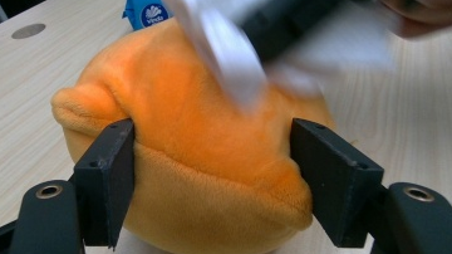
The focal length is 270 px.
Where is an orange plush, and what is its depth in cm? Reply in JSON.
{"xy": [221, 203], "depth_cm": 8.0}
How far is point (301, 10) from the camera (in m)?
0.081
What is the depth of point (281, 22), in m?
0.080
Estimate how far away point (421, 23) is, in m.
0.138
